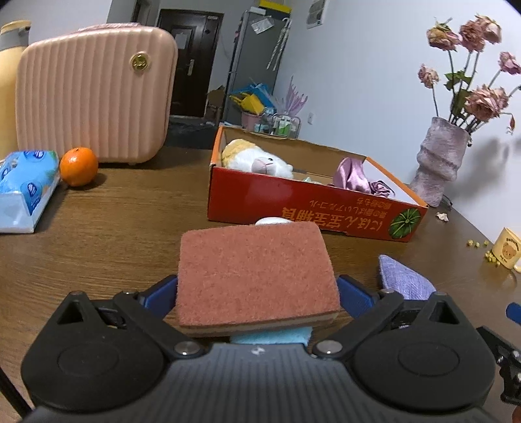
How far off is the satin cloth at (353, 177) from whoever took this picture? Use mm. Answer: 315
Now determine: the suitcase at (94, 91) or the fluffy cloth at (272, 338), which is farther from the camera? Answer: suitcase
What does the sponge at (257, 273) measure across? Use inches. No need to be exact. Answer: 4
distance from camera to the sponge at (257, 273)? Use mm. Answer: 139
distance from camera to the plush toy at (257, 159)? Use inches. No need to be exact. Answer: 11
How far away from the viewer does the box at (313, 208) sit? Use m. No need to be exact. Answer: 0.29
